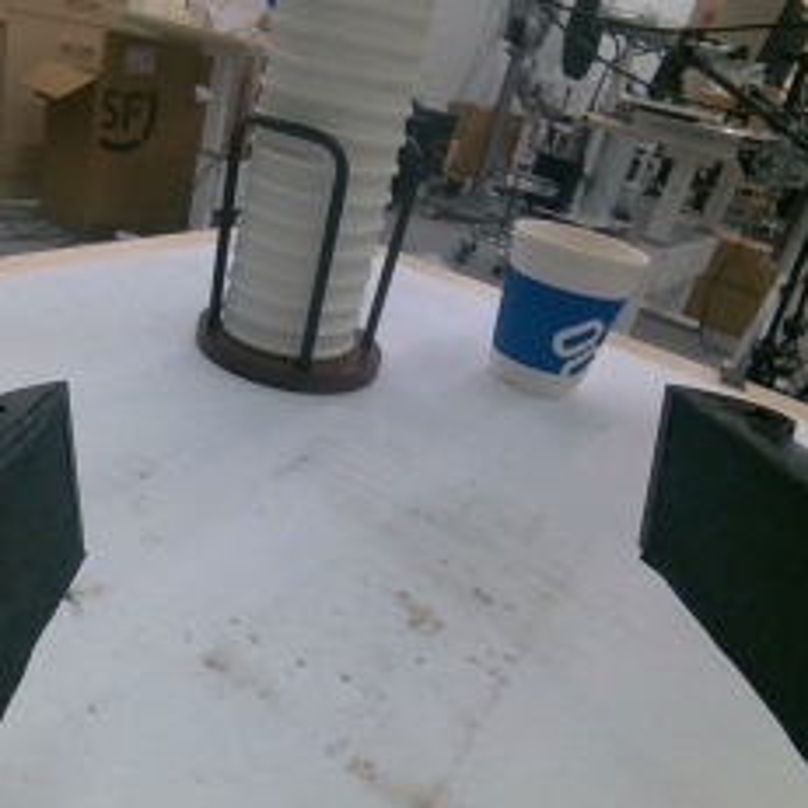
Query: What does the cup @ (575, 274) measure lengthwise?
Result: Around 3.9 inches, longest side.
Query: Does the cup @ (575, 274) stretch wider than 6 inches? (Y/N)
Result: N
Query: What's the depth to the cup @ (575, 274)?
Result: 16.7 inches.
